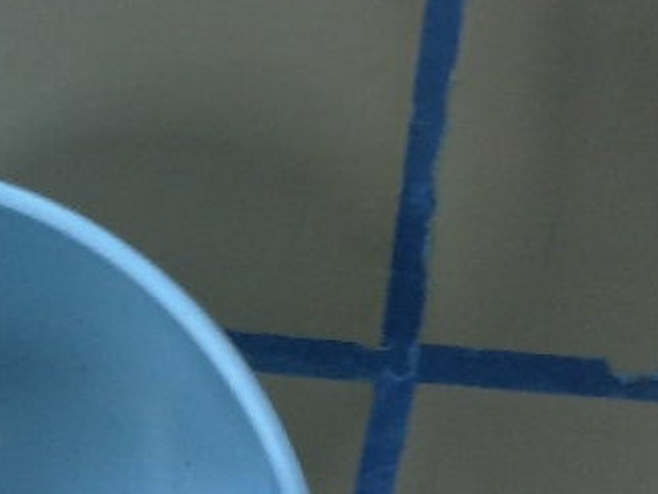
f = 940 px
Of point x=215, y=448 and point x=324, y=243, which one is farther from the camera?

The more distant is point x=324, y=243.

How far is point x=375, y=207 from where the picture was taken? A rough figure will do.

About 235 millimeters.

So how far away from us is point x=551, y=250 in this picture? A rough figure will do.

About 243 millimeters.

